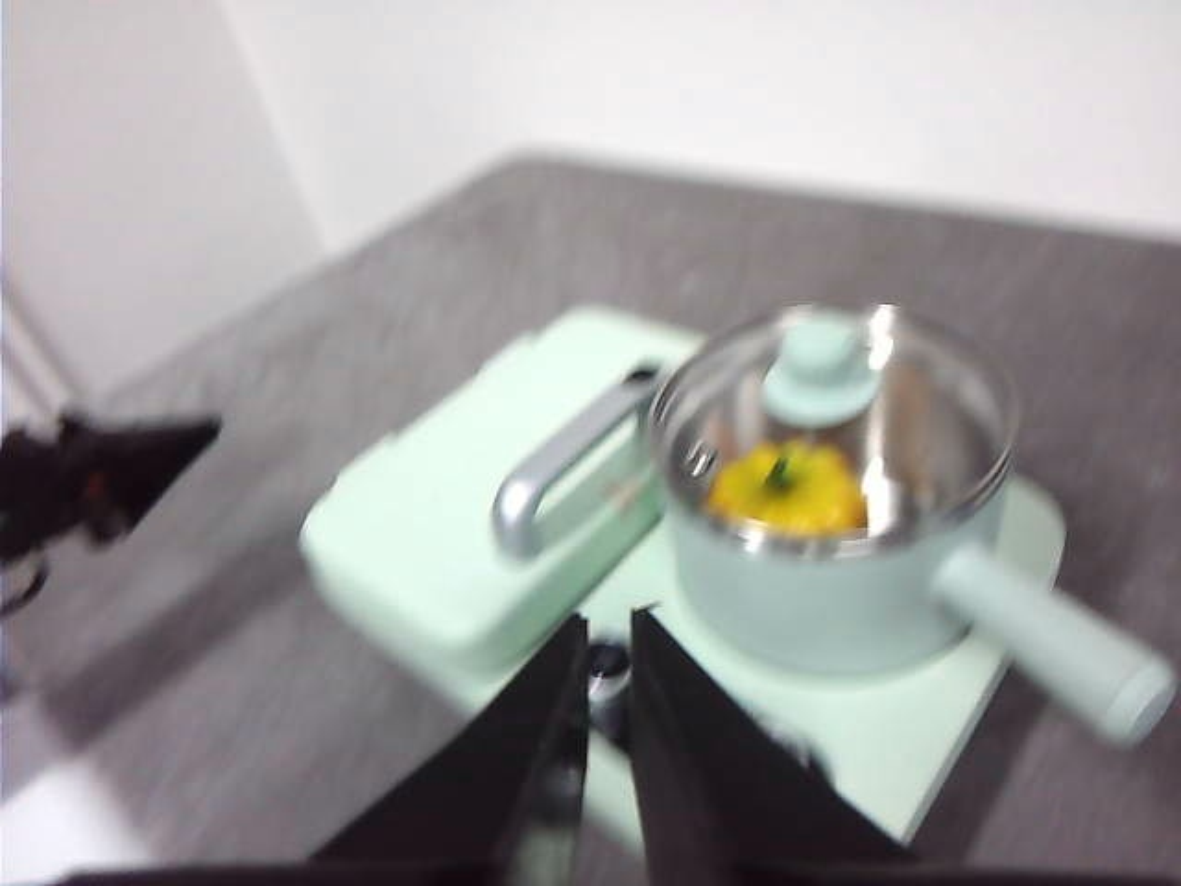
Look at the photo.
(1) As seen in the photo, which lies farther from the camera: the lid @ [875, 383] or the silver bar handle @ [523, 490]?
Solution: silver bar handle
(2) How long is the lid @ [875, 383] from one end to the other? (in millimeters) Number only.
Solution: 153
